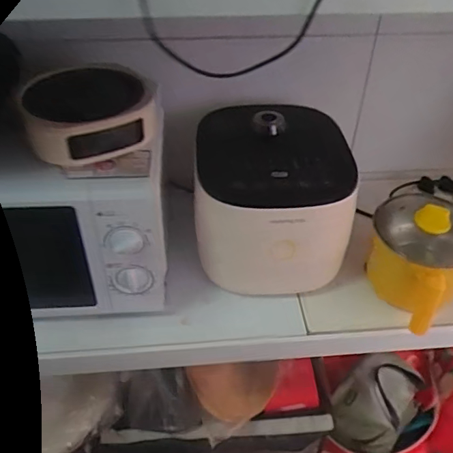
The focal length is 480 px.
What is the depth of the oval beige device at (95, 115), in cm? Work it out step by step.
Edge pixels: (18, 108), (157, 108)
True span ~ 19.5 cm
Span in pixels = 157 - 18 = 139 px
Depth = focal length * true span / span in pixels = 480 * 19.5 / 139 = 67.3 cm
